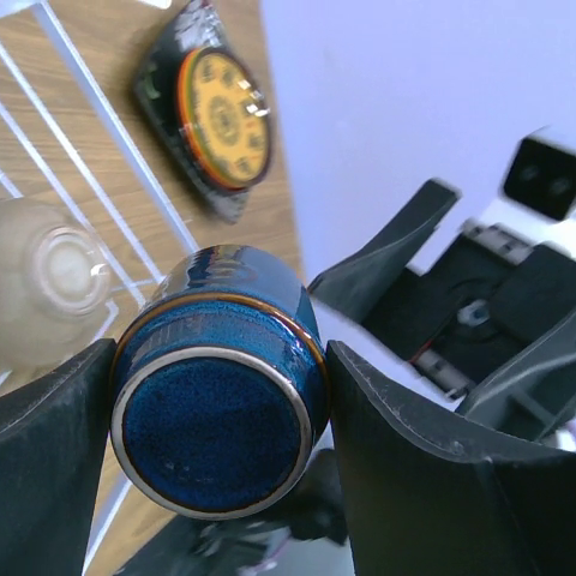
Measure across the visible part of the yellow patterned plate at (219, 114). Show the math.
Physical size ≈ 15.3 cm
Edge pixels: (191, 53), (256, 183)
Size in the image = √((256 − 191)² + (183 − 53)²) = 145 px
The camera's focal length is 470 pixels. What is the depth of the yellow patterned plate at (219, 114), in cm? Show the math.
Depth = focal length × physical size / size in the image = 470 × 15.3 / 145 = 49.6 cm
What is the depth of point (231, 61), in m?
0.531
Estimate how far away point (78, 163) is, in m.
0.389
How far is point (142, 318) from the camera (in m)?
0.127
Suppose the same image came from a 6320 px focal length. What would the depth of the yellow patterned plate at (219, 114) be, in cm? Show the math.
Depth = focal length × physical size / size in the image = 6320 × 15.3 / 145 = 666.9 cm
